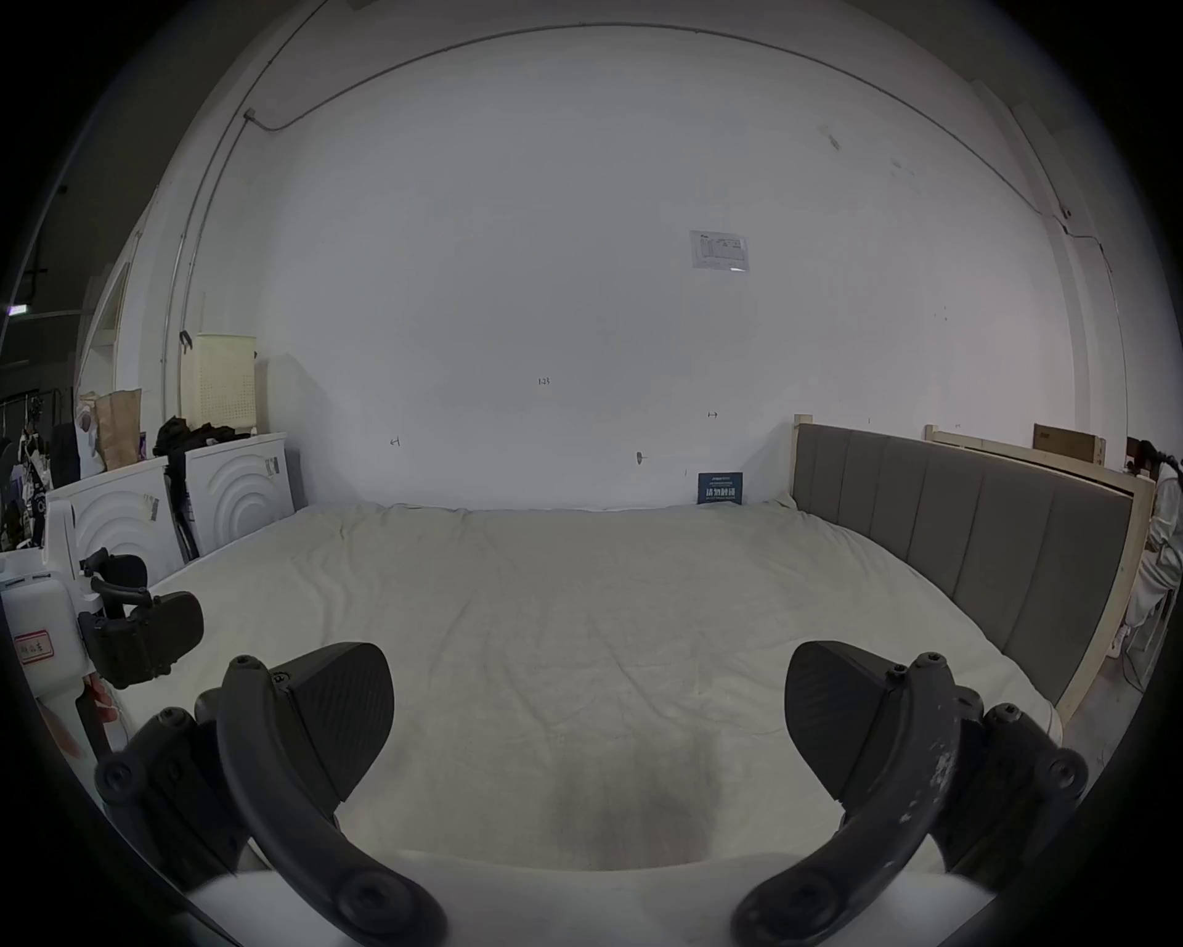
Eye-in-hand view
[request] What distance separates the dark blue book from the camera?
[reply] 126.1 cm
